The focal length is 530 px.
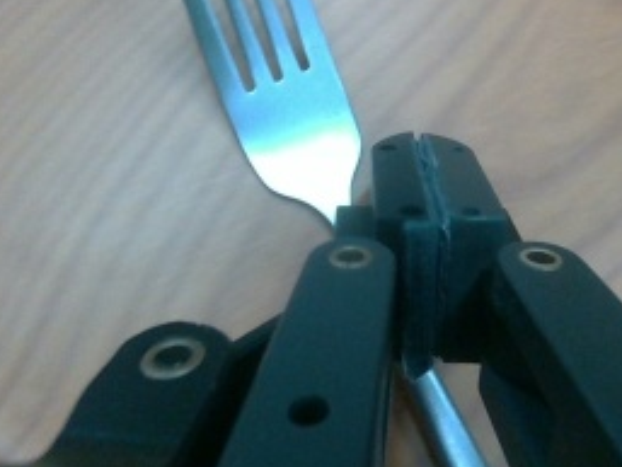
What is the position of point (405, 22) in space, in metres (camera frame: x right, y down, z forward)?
(0.020, -0.045, 0.110)

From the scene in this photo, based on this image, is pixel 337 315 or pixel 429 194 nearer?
pixel 337 315

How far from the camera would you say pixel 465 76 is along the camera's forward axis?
0.110 meters

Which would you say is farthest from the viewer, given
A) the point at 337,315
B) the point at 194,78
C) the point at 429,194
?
the point at 194,78

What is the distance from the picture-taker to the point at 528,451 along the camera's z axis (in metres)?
0.068

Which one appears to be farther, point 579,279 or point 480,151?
point 480,151

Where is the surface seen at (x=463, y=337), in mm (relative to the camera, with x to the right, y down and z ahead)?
(25, 17, 84)

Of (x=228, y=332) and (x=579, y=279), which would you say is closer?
(x=579, y=279)

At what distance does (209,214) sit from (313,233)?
2.0cm

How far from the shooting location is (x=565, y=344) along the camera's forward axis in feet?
0.191

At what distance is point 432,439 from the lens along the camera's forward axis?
0.102m

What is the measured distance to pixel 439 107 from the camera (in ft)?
0.359

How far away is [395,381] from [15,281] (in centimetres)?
7.1

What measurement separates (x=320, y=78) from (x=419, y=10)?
2.7 cm

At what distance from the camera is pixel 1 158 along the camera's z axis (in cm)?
10.2

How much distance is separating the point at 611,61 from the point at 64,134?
0.384 ft

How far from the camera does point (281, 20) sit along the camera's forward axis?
0.361ft

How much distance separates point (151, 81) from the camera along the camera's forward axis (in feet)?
0.346

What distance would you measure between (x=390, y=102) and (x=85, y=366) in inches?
3.03

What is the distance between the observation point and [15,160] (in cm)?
10.2

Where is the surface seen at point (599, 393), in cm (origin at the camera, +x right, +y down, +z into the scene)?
(3.0, 1.7, 5.1)

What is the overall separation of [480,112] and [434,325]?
5.1cm

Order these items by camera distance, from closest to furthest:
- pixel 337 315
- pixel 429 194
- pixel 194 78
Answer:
pixel 337 315 < pixel 429 194 < pixel 194 78
